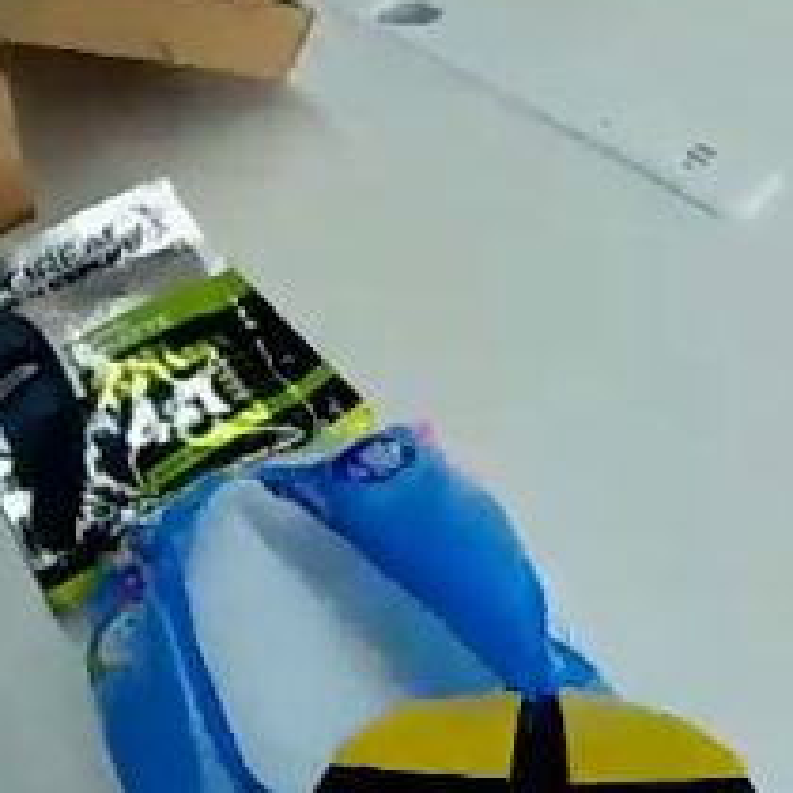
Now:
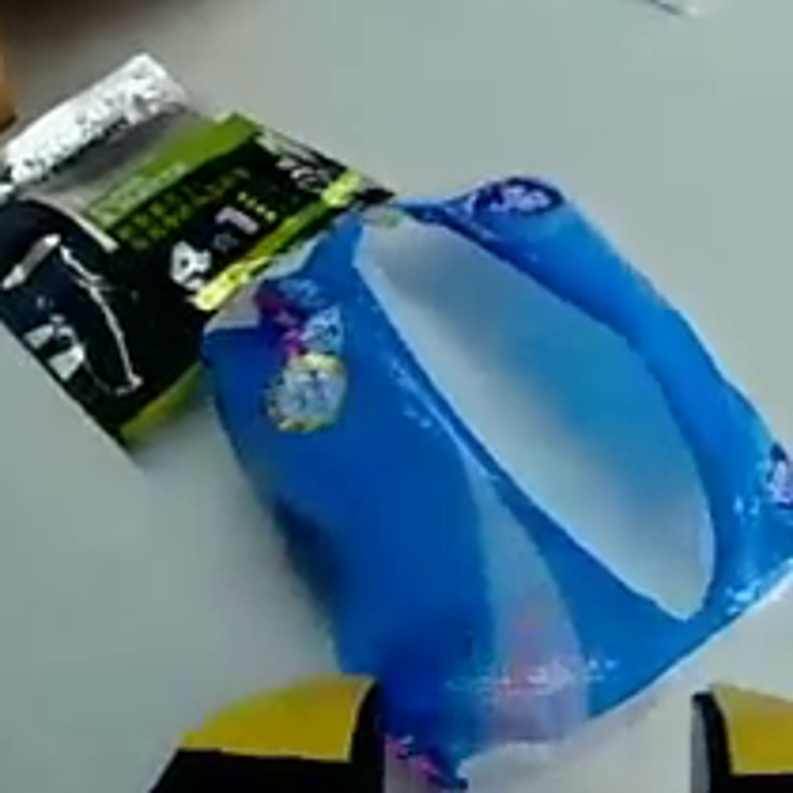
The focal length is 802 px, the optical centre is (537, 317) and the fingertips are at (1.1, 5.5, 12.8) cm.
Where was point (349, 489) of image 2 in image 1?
[137, 746]
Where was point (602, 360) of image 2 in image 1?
[423, 634]
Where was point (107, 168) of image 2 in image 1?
[103, 297]
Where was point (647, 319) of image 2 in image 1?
[480, 596]
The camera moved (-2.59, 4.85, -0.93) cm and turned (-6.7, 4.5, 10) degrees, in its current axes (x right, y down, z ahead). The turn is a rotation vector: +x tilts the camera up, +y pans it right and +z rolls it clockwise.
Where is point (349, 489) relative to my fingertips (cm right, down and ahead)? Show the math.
Same point in image 1: (137, 746)
Lens distortion: too large to triangulate
Depth by eye ≈ 14.8 cm
Right of the camera ≈ -3.6 cm
Down from the camera ≈ 3.3 cm
From the fingertips = (right, down, depth) − fingertips = (-3.6, 3.3, 14.8) − (1.1, 5.5, 12.8) = (-4.7, -2.2, 2.0) cm
Between the fingers? no
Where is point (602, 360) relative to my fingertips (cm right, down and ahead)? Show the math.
Same point in image 1: (423, 634)
Lens distortion: too large to triangulate
Depth by eye ≈ 15.4 cm
Right of the camera = (x − centre x) × depth ÷ focal length = (602 − 537) × 15.4 ÷ 802 = 1.2 cm
Down from the camera = (y − centre y) × depth ÷ focal length = (360 − 317) × 15.4 ÷ 802 = 0.8 cm
From the fingertips = (right, down, depth) − fingertips = (1.2, 0.8, 15.4) − (1.1, 5.5, 12.8) = (0.1, -4.7, 2.6) cm
Between the fingers? no
